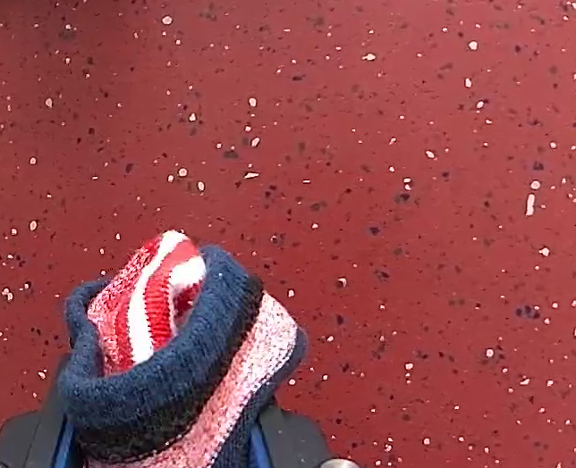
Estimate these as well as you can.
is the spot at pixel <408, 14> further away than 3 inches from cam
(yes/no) Yes
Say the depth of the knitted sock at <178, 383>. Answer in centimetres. The knitted sock at <178, 383> appears at a camera distance of 8.4 centimetres.
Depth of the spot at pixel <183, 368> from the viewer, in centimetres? The spot at pixel <183, 368> lies at roughly 8.5 centimetres from the camera.
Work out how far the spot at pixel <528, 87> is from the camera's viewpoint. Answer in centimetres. The spot at pixel <528, 87> lies at roughly 18.1 centimetres from the camera.
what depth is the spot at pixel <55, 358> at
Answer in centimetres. The range from the camera to the spot at pixel <55, 358> is 21.3 centimetres.
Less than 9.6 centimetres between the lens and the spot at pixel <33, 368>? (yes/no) No
